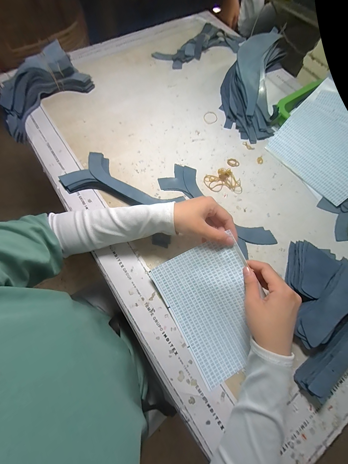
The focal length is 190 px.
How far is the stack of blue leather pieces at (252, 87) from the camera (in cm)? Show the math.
Edges: (263, 33), (252, 144)
Real size: about 29.6 cm
Apparent size = sqrt((263 - 252)^2 + (144 - 33)^2) = 112 px
Depth = focal length * real size / apparent size = 190 * 29.6 / 112 = 50.2 cm
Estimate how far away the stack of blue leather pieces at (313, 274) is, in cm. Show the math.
Edges: (290, 243), (334, 274)
Real size: about 9.9 cm
Apparent size = sqrt((334 - 290)^2 + (274 - 243)^2) = 54 px
Depth = focal length * real size / apparent size = 190 * 9.9 / 54 = 34.8 cm
